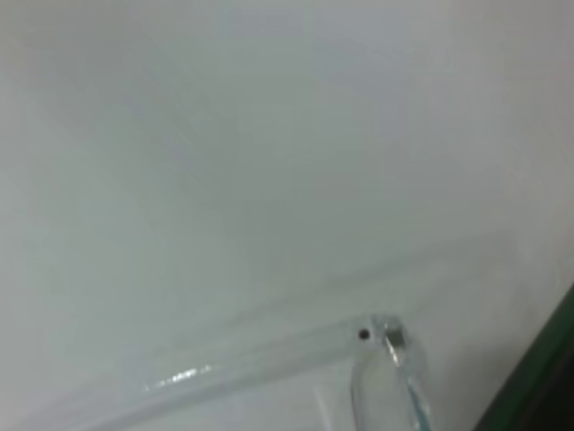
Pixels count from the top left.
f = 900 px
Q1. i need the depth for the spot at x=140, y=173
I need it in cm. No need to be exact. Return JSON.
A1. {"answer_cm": 23}

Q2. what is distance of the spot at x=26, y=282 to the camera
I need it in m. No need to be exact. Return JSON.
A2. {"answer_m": 0.22}

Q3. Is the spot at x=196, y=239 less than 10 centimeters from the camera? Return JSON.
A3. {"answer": false}

